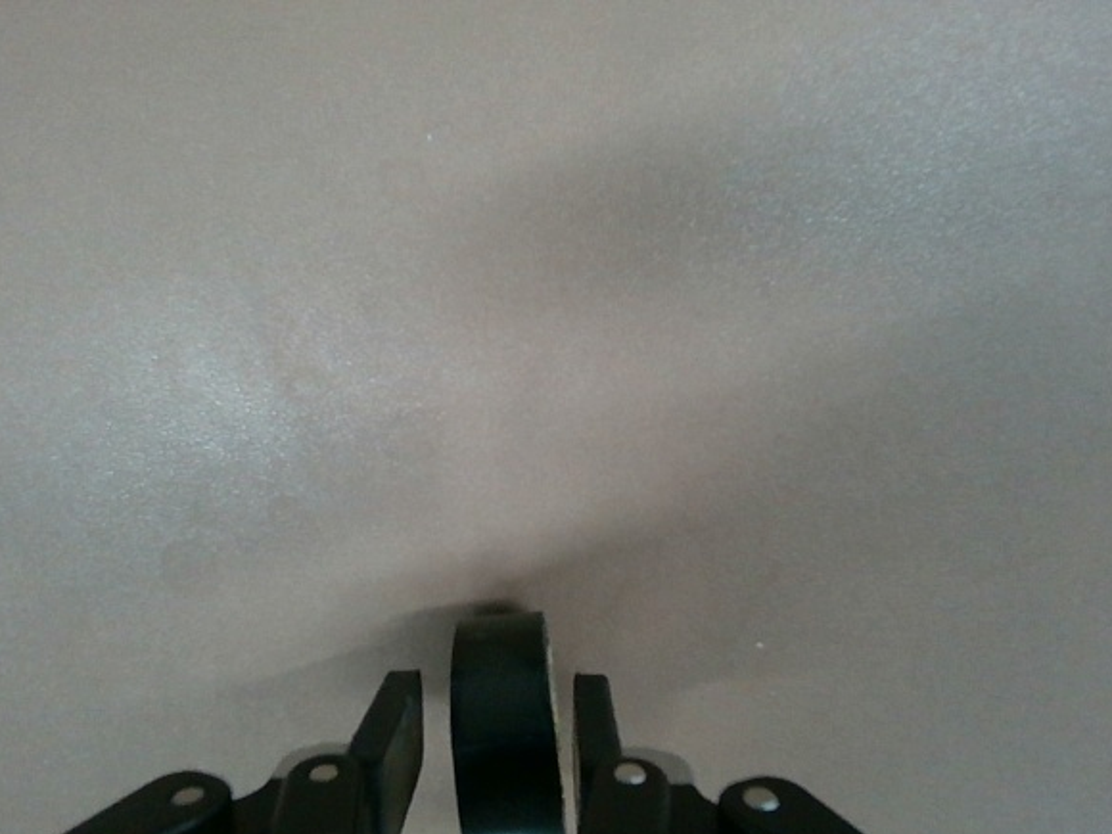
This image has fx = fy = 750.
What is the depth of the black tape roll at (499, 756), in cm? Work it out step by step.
Physical size ≈ 1.8 cm
Edges: (454, 750), (557, 741)
Size in the image = √((557 − 454)² + (750 − 741)²) = 103 px
Distance = focal length × physical size ÷ size in the image = 750 × 1.8 ÷ 103 = 13.1 cm
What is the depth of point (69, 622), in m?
0.174
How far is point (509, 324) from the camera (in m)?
0.161
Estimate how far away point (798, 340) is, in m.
0.161
